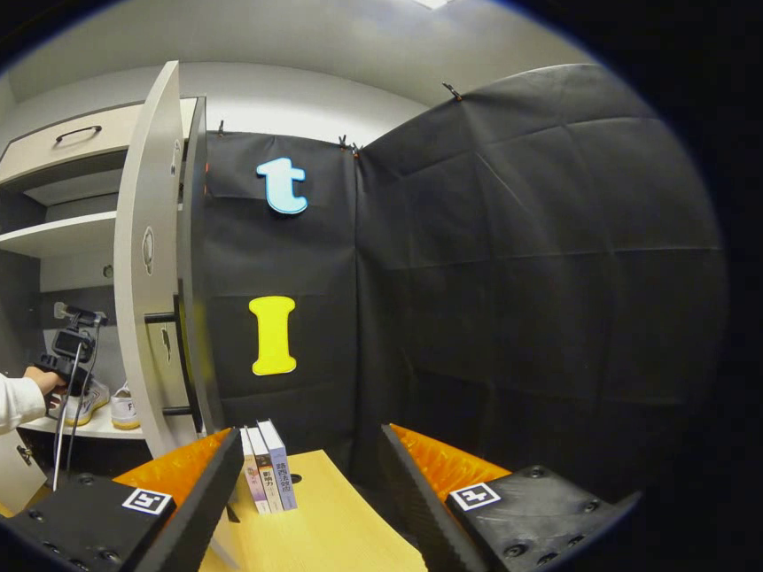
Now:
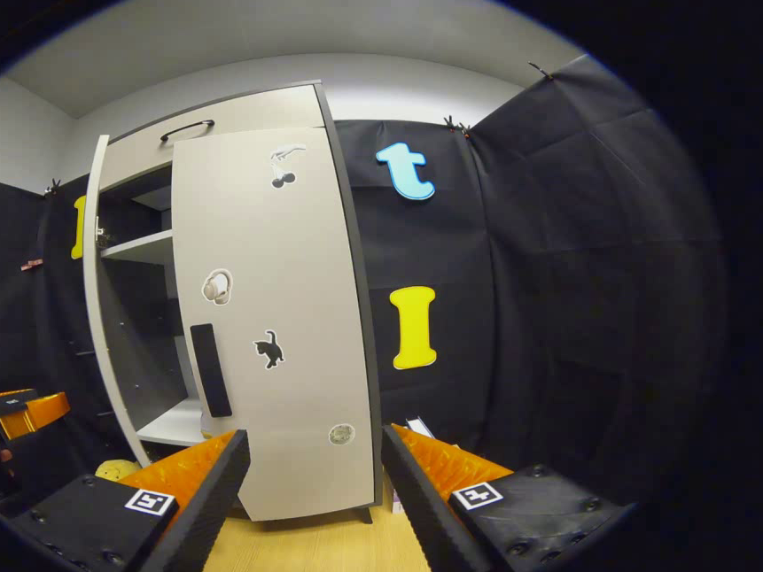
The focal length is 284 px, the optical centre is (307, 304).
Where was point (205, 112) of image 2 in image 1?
[98, 117]
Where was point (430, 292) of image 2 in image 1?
[289, 302]
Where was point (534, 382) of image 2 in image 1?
[397, 391]
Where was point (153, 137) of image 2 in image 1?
[51, 138]
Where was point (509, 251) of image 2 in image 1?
[373, 266]
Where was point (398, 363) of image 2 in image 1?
[257, 369]
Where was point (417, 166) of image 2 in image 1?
[295, 182]
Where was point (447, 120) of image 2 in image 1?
[341, 139]
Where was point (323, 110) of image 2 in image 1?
[194, 123]
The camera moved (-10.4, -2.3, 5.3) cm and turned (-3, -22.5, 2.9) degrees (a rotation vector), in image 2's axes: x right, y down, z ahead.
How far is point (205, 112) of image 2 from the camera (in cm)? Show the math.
Same point in image 1: (98, 117)
Lens distortion: too large to triangulate
Depth: about 43.5 cm
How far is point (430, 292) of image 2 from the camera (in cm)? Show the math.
Same point in image 1: (289, 302)
Lens distortion: too large to triangulate
Depth: about 99.7 cm
